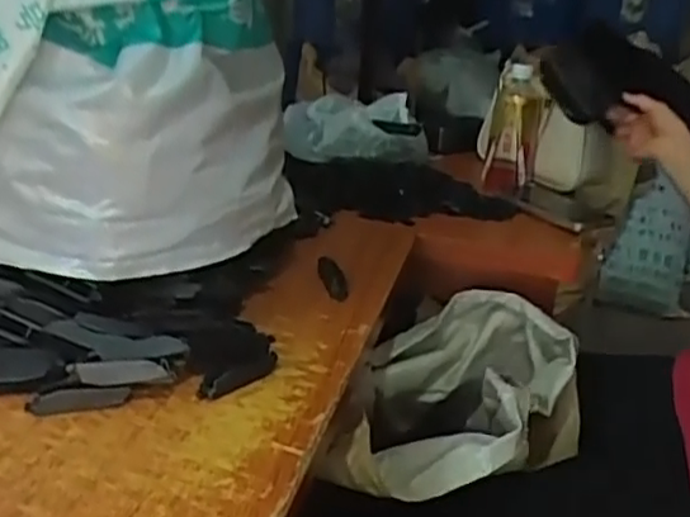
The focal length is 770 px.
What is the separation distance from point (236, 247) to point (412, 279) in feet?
1.20

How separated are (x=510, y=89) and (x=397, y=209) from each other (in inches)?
10.88

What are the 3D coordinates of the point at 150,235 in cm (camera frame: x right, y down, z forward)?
(-16.4, -2.0, 65.6)

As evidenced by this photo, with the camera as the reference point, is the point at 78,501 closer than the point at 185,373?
Yes

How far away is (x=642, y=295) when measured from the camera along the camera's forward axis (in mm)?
2109

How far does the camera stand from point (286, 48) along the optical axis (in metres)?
2.84

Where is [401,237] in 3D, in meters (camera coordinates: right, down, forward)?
(0.071, -0.026, 0.977)

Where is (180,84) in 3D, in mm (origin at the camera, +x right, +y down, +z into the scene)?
(-133, -141, 630)

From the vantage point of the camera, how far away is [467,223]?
40.35 inches

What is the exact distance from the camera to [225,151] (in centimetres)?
67.8

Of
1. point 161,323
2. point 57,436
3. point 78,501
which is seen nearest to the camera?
point 78,501

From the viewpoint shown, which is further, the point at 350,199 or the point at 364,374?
the point at 350,199

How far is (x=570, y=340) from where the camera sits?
2.670ft

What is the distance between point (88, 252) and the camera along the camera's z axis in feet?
2.14

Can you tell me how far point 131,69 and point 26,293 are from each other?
213 millimetres

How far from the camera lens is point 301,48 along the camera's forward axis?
260.2cm

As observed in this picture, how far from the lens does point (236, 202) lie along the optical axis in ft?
2.27

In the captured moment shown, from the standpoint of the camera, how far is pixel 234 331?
645mm

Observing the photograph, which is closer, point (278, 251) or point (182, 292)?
point (182, 292)

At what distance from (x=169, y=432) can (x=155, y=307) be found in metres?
0.14

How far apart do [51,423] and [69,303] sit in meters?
0.12

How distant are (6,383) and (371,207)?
581 millimetres

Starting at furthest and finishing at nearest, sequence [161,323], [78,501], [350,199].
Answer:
[350,199], [161,323], [78,501]
